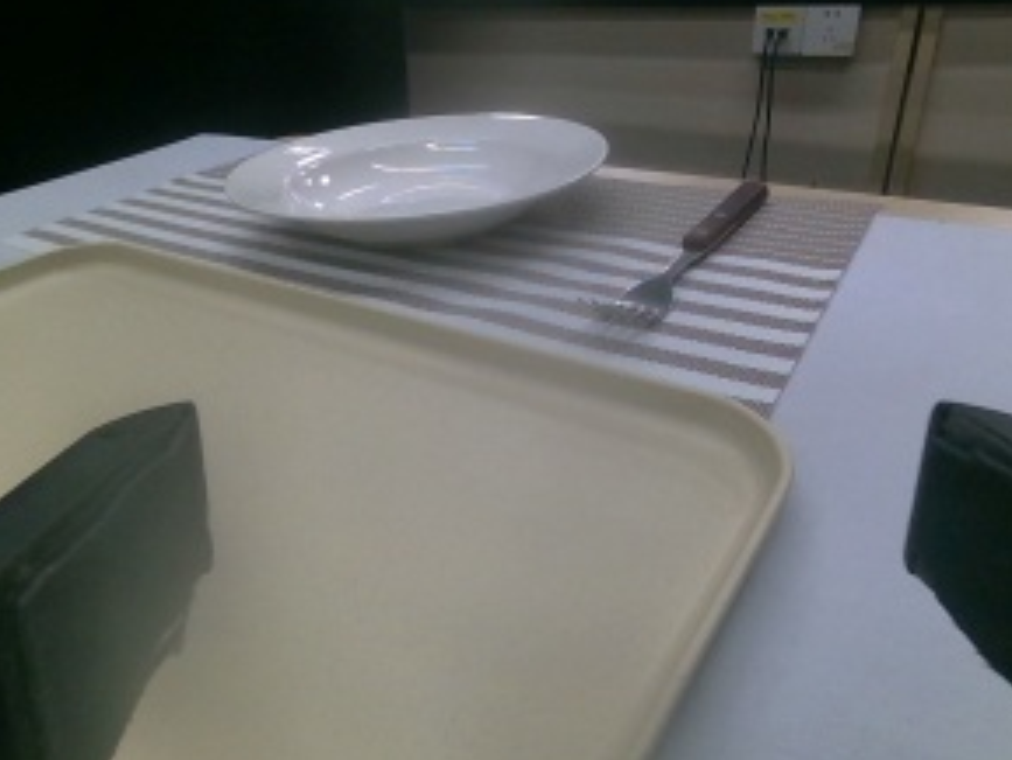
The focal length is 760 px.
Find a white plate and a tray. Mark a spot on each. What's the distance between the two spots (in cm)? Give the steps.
White plate: at (407, 180), depth ≈ 48.4 cm
Tray: at (495, 506), depth ≈ 21.3 cm
Offset in the image plane ≈ 17.0 cm
Depth offset = 48.4 − 21.3 = 27.1 cm
Distance = √(offset in the image plane² + depth offset²) = √(17.0² + 27.1²) = 32.0 cm
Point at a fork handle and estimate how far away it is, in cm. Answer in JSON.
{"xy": [740, 204], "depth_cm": 40.0}
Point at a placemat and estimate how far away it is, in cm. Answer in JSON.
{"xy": [509, 285], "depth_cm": 35.1}
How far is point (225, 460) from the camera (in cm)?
24.0
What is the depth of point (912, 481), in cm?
21.4
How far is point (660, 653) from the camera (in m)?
0.164
